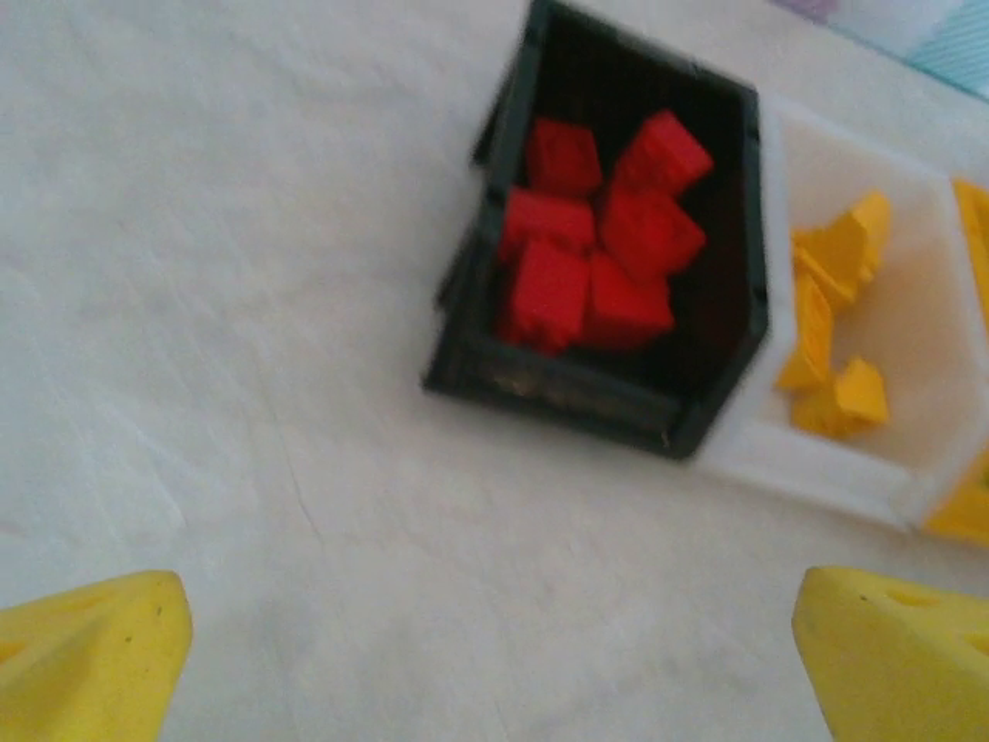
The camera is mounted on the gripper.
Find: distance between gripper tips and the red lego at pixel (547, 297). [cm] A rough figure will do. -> 18 cm
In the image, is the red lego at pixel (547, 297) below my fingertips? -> no
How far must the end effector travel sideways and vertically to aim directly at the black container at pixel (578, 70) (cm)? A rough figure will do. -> 4 cm to the right, then 8 cm up
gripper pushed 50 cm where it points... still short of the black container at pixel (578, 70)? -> no
